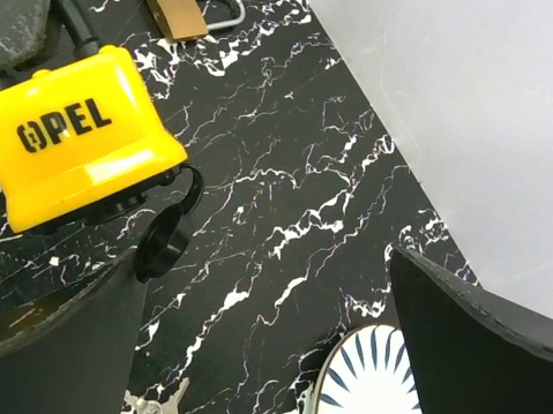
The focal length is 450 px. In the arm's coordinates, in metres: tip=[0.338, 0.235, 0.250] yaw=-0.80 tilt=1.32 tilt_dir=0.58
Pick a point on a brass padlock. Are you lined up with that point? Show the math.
Brass padlock: pixel (176, 12)
Spot straight below the gripper: (77, 323)
Error right in the image: about 0.039 m
Error up in the image: about 0.291 m
Image right, in the arm's axes = (cos(yaw), sin(yaw)) = (cos(-0.80), sin(-0.80)) = (0.697, -0.717)
Image up, in the arm's axes = (-sin(yaw), cos(yaw)) = (0.717, 0.697)
Move = error right * image right + error up * image up = 0.039 * (0.697, -0.717) + 0.291 * (0.717, 0.697) = (0.236, 0.175) m
Goal = tip + move = (0.338, 0.235) + (0.236, 0.175) = (0.574, 0.410) m
Distance to move = sqrt(0.236^2 + 0.175^2) = 0.294 m
Lined up (within 0.02 m)? 0.294 >= 0.02, so no
